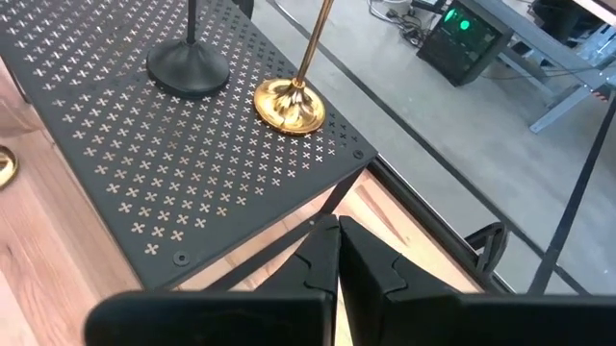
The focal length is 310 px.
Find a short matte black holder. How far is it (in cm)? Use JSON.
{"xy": [187, 66], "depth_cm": 24.5}
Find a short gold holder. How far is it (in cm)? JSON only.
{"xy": [290, 106], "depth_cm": 26.2}
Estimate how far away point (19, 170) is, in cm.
30.3
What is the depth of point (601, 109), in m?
3.206
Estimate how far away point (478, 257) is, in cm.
42.0
